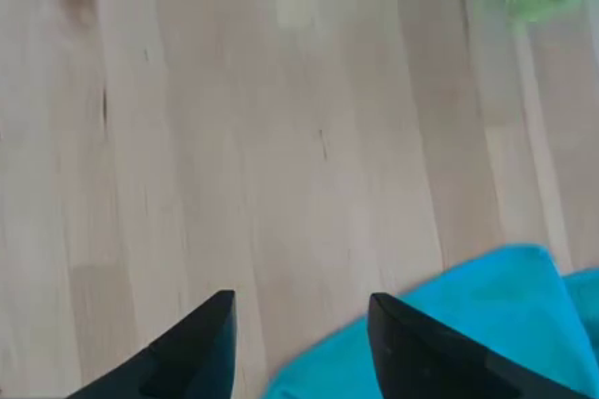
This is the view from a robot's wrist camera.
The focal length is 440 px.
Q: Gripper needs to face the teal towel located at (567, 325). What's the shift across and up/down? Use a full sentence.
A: The alignment correction needed for the teal towel located at (567, 325) in the gripper's own frame is 20.2 cm to the right and 10.7 cm down.
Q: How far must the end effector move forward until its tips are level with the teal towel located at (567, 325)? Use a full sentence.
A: The gripper's remaining advance to be level with the teal towel located at (567, 325) is 17.4 cm.
